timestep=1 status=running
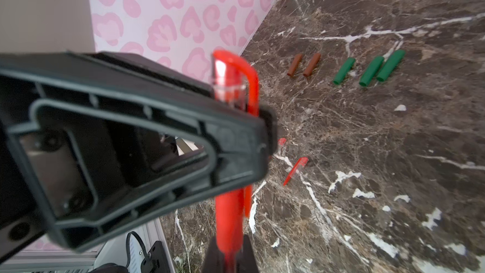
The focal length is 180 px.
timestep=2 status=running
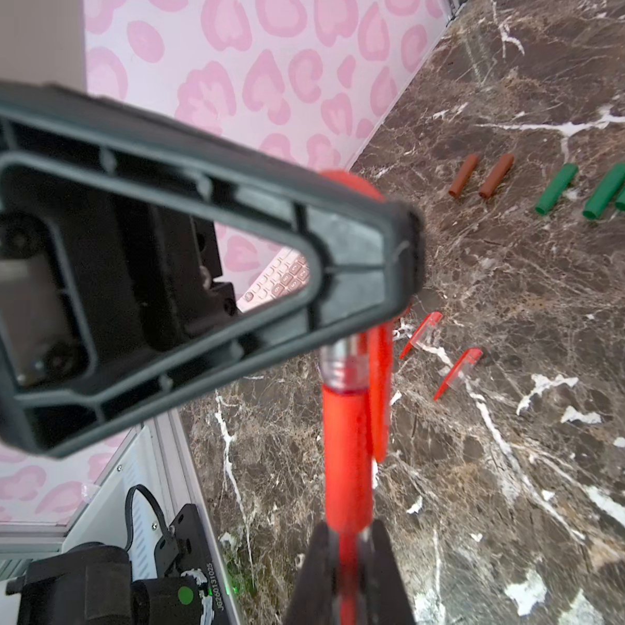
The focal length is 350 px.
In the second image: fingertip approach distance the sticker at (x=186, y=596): 4.5 inches
